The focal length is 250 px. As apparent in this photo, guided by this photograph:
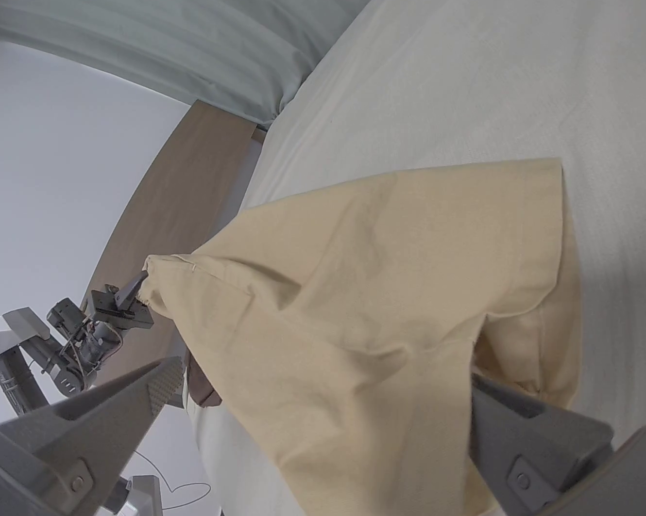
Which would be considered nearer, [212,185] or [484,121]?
[484,121]

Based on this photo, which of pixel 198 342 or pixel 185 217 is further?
pixel 185 217

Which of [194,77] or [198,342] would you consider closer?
[198,342]

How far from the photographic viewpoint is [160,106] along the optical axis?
3.595ft

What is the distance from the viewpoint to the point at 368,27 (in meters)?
0.515

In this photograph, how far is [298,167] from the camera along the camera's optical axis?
544 mm

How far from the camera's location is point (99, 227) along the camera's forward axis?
84.1cm

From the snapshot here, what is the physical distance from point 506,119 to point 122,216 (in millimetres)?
1231

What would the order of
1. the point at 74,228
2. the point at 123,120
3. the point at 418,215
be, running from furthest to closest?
the point at 123,120, the point at 74,228, the point at 418,215

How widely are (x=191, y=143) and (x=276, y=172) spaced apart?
2.343 feet

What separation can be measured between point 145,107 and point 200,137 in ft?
1.373

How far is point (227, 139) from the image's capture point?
1199mm

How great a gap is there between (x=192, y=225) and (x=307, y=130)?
70.5cm

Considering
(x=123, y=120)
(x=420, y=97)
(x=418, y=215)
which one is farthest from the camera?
(x=123, y=120)

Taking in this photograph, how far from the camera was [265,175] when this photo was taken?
83.3 centimetres

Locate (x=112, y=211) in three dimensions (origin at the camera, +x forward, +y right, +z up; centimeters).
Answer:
(88.2, -93.7, 19.3)

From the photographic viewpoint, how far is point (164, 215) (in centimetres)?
96.3

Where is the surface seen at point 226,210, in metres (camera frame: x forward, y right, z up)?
(1.132, -0.459, 0.223)

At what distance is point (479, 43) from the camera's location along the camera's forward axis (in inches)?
7.05

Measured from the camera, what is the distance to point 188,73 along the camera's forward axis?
101.3 cm

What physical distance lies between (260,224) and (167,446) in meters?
1.129

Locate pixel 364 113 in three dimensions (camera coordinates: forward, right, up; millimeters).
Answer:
(355, 68, 224)

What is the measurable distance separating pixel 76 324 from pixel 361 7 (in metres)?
1.306
